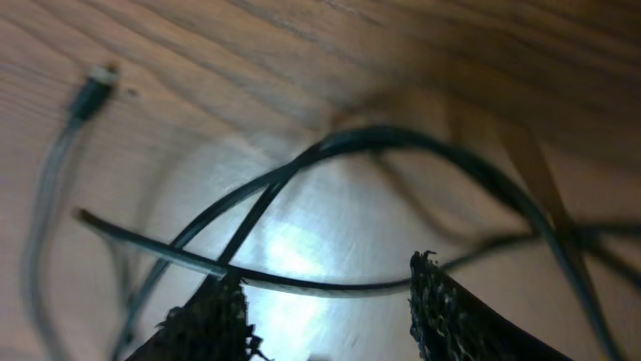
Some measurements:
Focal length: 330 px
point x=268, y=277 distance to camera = 0.17 m
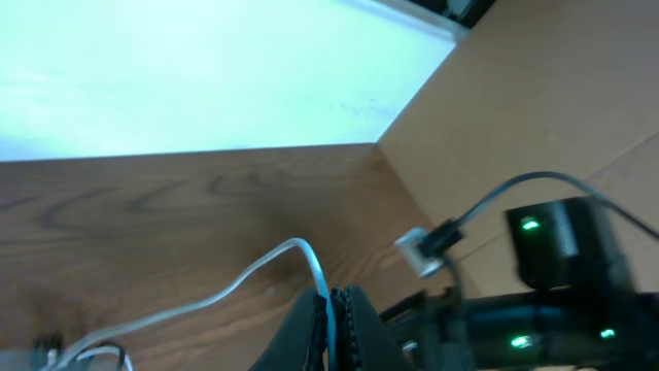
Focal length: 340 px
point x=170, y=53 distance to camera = 0.46 m
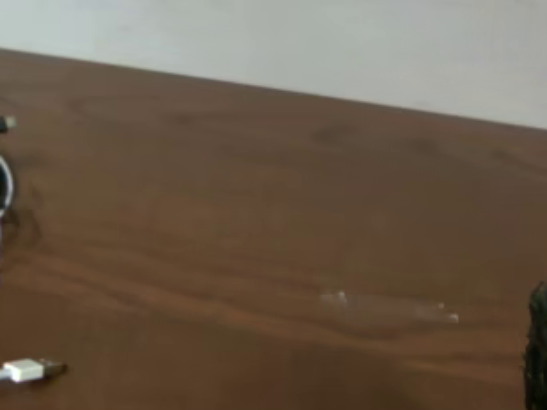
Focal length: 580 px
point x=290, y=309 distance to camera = 0.35 m
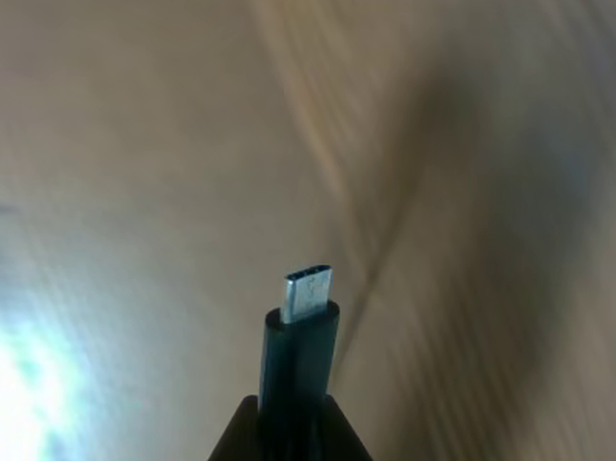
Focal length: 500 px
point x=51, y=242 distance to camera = 0.26 m
